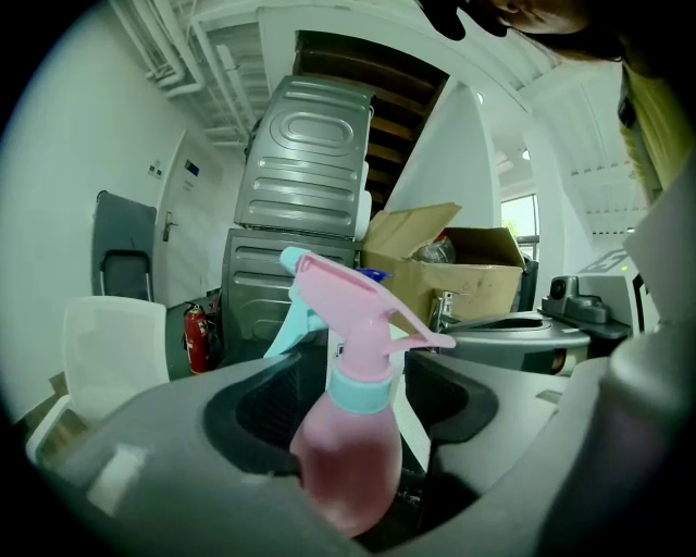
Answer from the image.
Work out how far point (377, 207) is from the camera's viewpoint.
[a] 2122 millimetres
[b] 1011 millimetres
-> a
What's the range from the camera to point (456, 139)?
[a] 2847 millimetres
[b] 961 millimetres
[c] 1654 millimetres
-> b
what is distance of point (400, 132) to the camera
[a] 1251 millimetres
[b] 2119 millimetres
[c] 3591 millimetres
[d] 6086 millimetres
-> a
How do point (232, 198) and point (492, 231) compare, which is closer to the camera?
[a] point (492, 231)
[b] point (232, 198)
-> a
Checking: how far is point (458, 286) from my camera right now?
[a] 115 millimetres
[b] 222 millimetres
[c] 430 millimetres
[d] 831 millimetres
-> c
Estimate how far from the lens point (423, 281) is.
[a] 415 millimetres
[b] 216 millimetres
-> a
